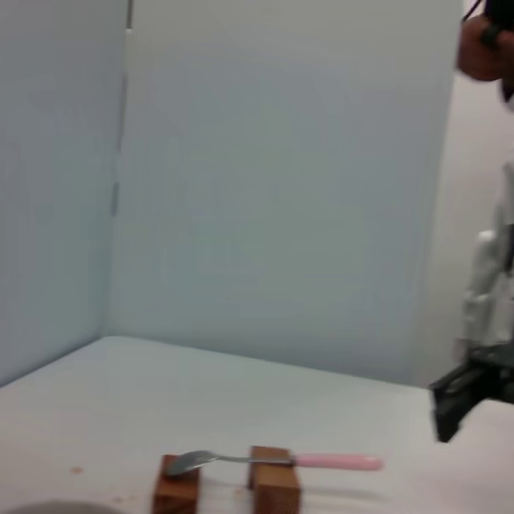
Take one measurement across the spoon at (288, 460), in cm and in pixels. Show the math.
Physical size ≈ 14.3 cm
Endpoints: (170, 464), (379, 458)
Apparent size = √((379 − 170)² + (464 − 458)²) = 209 px
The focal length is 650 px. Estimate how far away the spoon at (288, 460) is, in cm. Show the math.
Distance from the camera = focal length × physical size ÷ apparent size = 650 × 14.3 ÷ 209 = 44.5 cm
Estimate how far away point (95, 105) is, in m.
0.743
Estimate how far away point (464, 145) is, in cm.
214.8
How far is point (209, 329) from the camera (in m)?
0.845
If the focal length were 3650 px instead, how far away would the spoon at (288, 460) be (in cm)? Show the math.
Distance from the camera = focal length × physical size ÷ apparent size = 3650 × 14.3 ÷ 209 = 249.7 cm
